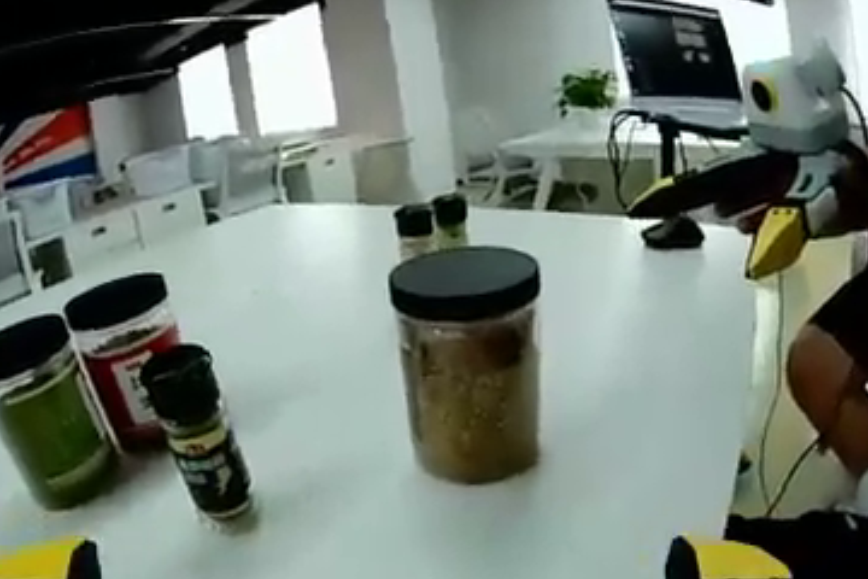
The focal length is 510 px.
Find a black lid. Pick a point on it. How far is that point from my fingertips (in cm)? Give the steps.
Where the fingertips would meet: pixel (372, 499), depth ≈ 12.4 cm
Black lid: pixel (468, 283), depth ≈ 25.8 cm
Forward = object depth - fingertip depth = 25.8 - 12.4 = 13.4 cm
Right of the fingertips ≈ 4.7 cm
Down from the fingertips ≈ -6.0 cm
Distance = √(forward² + right² + down²) = √(13.4² + 4.7² + (-6.0)²) = 15.4 cm
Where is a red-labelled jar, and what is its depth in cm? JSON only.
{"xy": [119, 319], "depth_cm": 32.5}
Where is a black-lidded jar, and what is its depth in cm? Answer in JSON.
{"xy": [179, 379], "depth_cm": 23.8}
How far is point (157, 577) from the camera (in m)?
0.239
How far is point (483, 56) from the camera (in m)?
4.766
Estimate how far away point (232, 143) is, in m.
2.703
